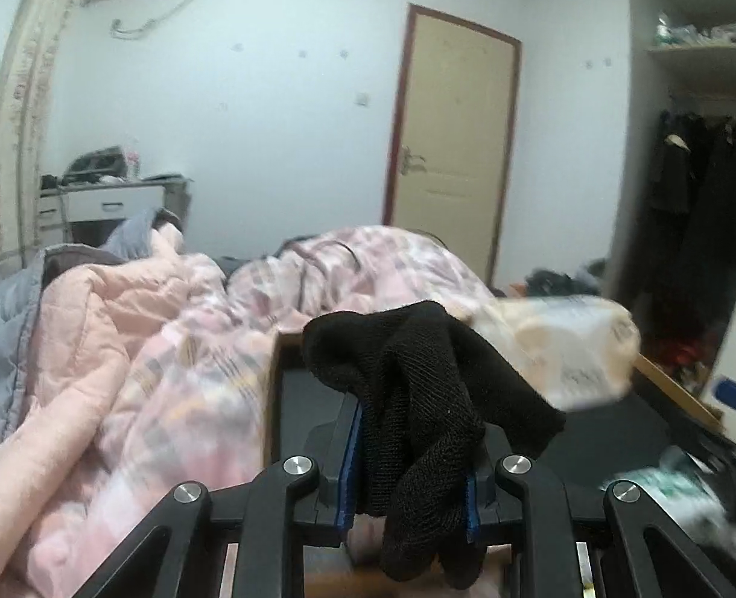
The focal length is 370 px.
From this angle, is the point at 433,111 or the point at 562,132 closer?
the point at 562,132

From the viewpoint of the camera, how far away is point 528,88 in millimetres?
2177

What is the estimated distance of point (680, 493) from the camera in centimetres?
11.1

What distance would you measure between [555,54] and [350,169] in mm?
1631

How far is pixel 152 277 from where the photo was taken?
454 millimetres

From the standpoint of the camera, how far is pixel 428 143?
7.360 feet

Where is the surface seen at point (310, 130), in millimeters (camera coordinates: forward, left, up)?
(2029, 355, 991)

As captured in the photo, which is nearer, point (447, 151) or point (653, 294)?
point (653, 294)

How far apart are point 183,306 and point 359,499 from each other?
469mm

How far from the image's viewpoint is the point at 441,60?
6.765ft

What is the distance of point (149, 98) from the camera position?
65.35 inches

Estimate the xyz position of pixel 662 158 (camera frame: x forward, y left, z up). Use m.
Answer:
(0.907, -0.992, 0.489)

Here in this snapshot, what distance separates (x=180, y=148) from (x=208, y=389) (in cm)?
210.5

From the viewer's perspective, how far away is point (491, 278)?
8.892 ft

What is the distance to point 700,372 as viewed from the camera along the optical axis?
91.0cm

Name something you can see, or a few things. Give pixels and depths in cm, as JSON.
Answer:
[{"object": "black sock", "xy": [426, 413], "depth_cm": 9.1}]

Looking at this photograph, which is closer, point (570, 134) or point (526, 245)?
point (570, 134)

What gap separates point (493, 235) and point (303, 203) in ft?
4.532
